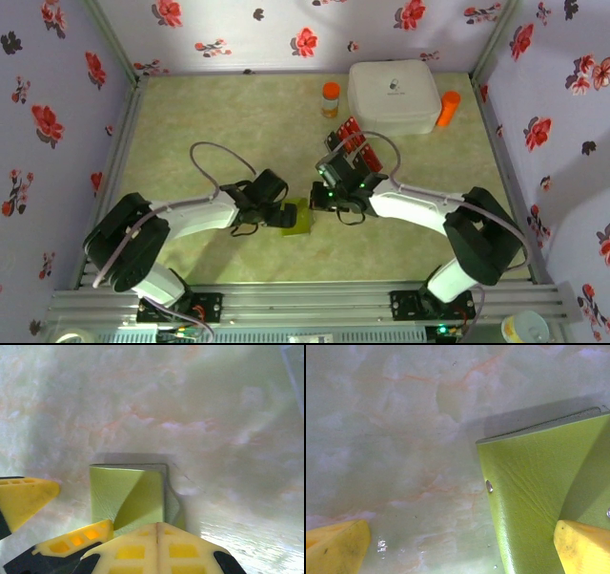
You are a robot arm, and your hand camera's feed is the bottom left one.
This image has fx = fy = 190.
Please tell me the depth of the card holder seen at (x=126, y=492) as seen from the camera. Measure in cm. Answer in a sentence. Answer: The depth is 15.1 centimetres.
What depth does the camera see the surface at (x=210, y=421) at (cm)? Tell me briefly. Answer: About 13.3 centimetres from the camera.
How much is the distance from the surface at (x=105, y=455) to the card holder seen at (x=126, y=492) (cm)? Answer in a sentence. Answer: The distance is about 4.9 centimetres.
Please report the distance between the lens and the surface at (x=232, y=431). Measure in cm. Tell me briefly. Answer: Maybe 12.6 centimetres.
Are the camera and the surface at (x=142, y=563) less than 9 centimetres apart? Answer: yes
